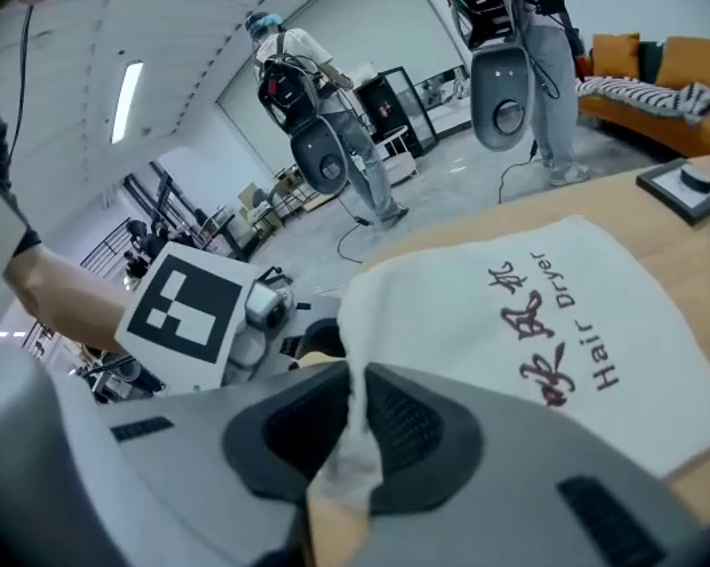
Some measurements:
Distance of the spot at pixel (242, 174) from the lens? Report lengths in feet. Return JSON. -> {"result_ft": 9.9}
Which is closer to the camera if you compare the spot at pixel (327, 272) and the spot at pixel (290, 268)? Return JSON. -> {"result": "spot at pixel (327, 272)"}
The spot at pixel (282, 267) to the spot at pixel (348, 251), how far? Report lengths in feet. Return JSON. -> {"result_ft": 2.9}
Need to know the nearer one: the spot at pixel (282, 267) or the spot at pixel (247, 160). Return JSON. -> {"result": "spot at pixel (282, 267)"}
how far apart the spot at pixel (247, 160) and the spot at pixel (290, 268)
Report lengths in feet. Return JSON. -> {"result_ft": 8.2}
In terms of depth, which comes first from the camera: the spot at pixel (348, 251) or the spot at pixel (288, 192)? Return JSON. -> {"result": "spot at pixel (348, 251)"}
